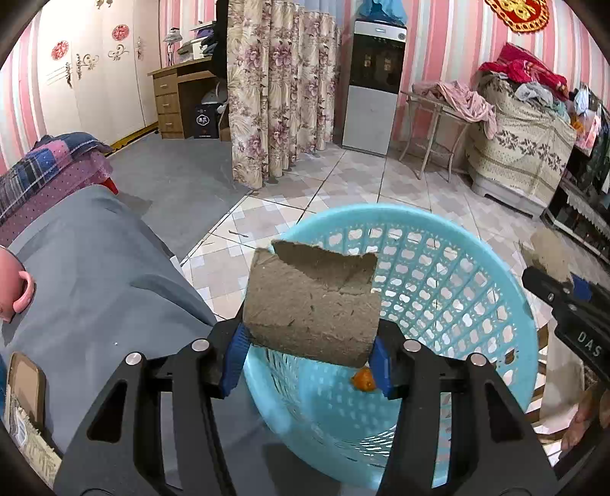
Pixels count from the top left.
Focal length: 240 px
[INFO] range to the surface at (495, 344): 16.2 centimeters
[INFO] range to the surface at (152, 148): 173.3 centimeters
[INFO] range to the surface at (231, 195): 113.5 centimeters
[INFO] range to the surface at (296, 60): 88.1 centimeters
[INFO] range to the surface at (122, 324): 12.9 centimeters
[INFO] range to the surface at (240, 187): 119.0 centimeters
